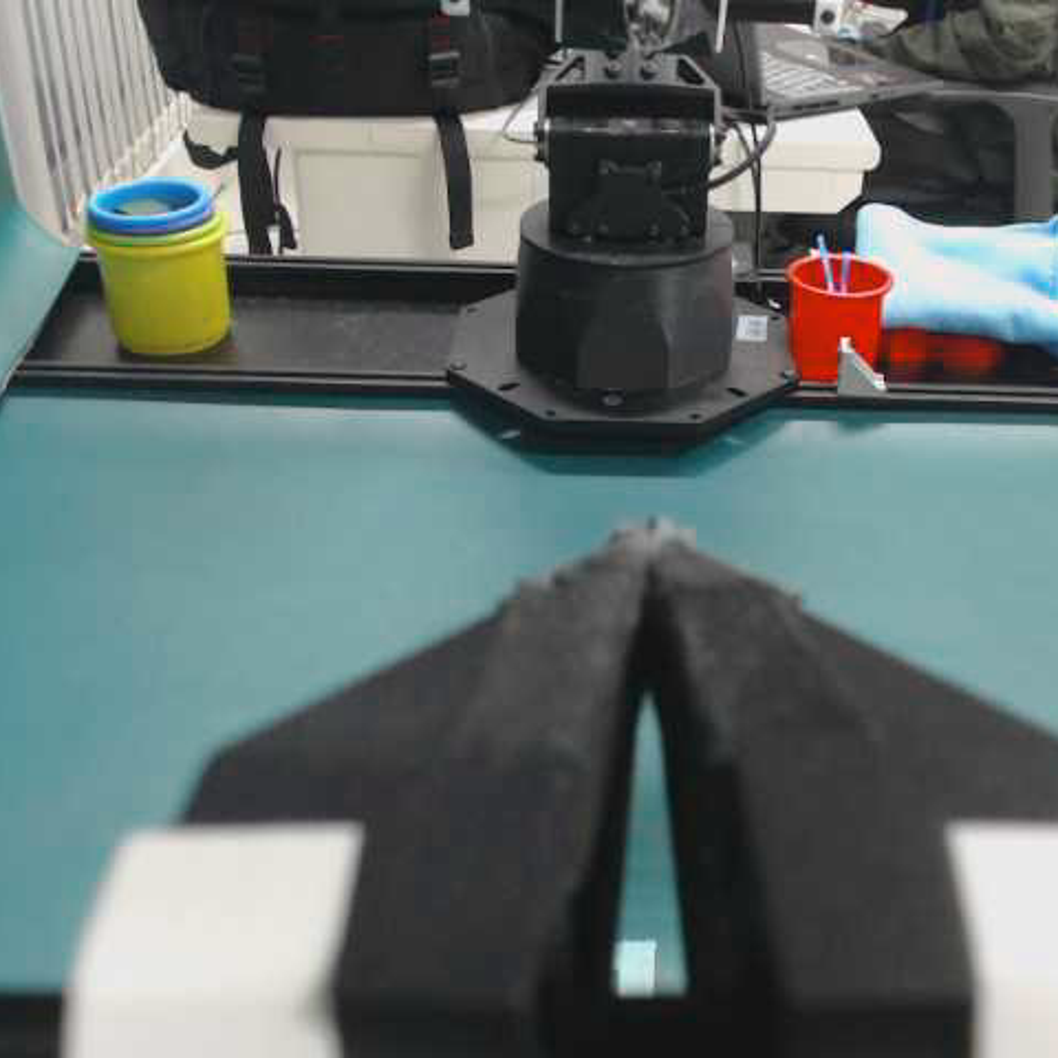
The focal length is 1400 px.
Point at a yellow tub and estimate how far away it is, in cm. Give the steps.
Location: (159, 276)
Endpoints: (106, 295), (224, 281)
Apparent span = √((224 - 106)² + (295 - 281)²) = 119 px
Physical span ≈ 7.3 cm
Depth = focal length × physical span / apparent span = 1400 × 7.3 / 119 = 85.9 cm
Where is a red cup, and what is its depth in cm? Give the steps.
Location: (838, 314)
Endpoints: (787, 317), (880, 317)
Apparent span = 880 - 787 = 93 px
Physical span ≈ 5.8 cm
Depth = focal length × physical span / apparent span = 1400 × 5.8 / 93 = 87.3 cm
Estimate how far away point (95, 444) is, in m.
0.795
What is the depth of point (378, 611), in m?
0.650
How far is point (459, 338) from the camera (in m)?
0.872
